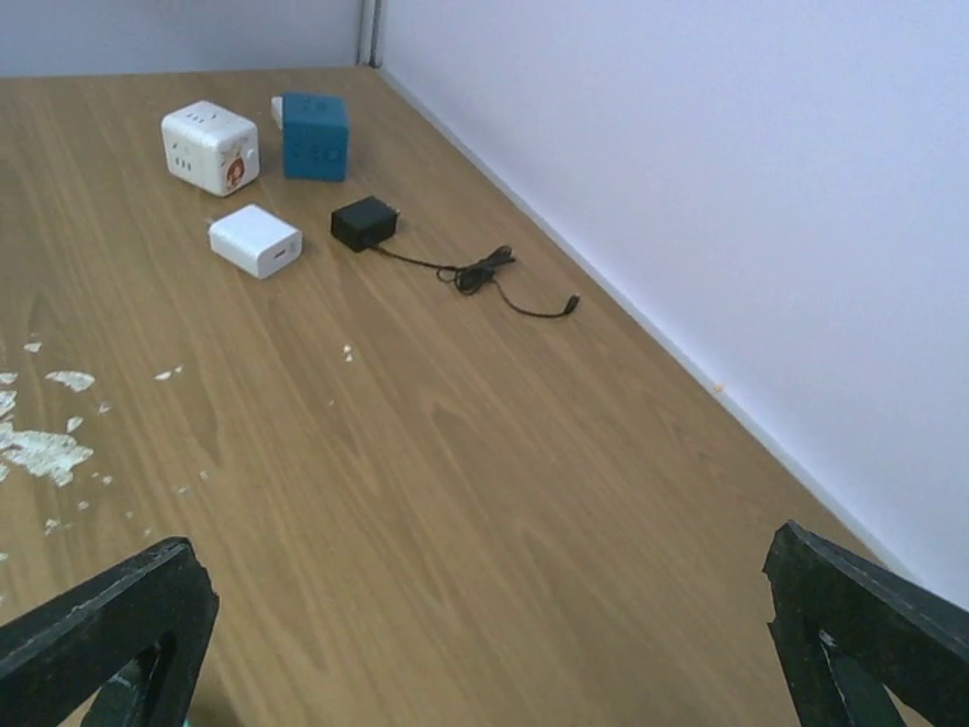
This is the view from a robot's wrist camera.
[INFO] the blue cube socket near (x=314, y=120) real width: 58 mm.
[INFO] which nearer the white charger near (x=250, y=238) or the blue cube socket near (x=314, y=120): The white charger.
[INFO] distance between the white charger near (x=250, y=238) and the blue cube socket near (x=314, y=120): 153 mm.
